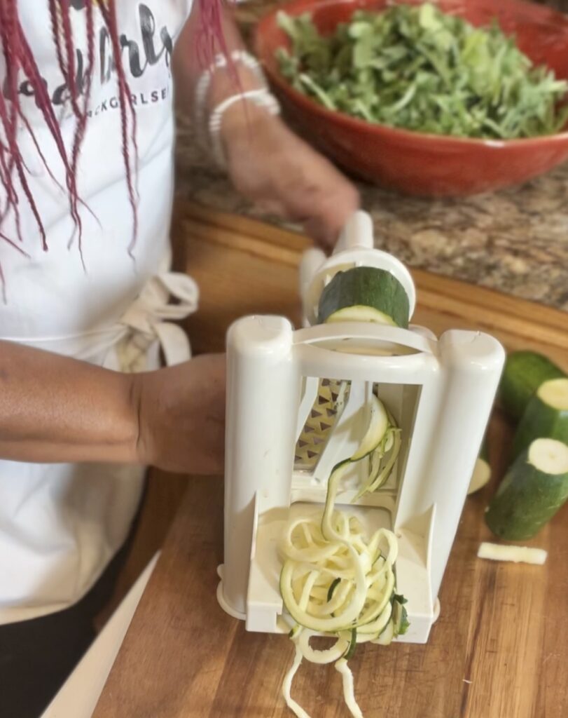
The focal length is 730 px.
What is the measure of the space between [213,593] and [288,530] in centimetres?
14

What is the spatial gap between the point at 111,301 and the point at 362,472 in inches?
13.5

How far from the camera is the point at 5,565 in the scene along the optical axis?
0.71 meters

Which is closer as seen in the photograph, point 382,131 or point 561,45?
point 382,131

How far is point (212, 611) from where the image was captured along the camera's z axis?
60cm

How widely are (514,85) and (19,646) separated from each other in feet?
2.81

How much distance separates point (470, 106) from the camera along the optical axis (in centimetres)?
91

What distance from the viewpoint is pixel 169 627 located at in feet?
1.92

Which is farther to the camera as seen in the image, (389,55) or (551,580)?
(389,55)

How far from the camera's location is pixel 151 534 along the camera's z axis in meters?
0.94

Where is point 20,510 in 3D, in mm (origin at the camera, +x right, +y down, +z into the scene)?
(-260, 149, 723)

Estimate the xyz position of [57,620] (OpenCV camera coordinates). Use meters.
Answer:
(-0.24, 0.28, 0.78)

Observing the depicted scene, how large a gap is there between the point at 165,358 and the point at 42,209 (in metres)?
0.25

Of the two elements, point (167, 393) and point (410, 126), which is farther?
point (410, 126)

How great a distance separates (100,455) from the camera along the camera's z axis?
2.04 ft

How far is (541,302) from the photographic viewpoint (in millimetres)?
792

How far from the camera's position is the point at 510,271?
31.7 inches

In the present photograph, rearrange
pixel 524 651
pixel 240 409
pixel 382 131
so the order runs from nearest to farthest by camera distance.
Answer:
1. pixel 240 409
2. pixel 524 651
3. pixel 382 131

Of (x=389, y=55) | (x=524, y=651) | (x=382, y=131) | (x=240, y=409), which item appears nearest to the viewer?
(x=240, y=409)

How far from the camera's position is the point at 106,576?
0.85 metres

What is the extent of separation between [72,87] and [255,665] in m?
0.44

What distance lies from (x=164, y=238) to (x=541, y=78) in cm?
52

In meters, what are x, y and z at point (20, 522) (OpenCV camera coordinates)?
(-0.26, 0.16, 0.72)
